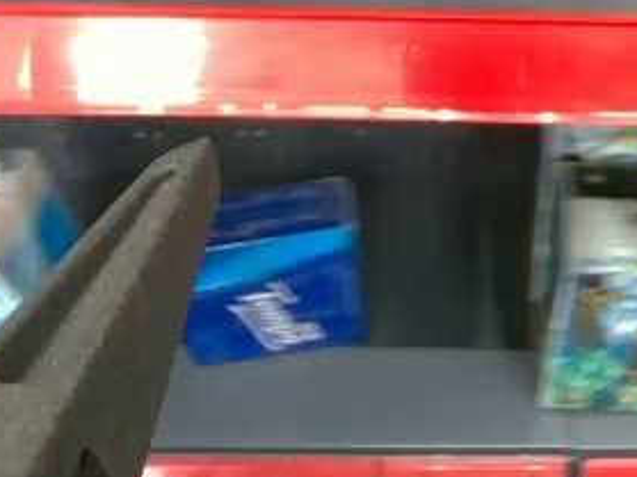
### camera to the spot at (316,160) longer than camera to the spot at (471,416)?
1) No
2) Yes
2

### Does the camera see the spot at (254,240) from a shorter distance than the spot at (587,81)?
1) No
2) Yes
1

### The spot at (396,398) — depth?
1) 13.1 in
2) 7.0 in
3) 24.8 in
3

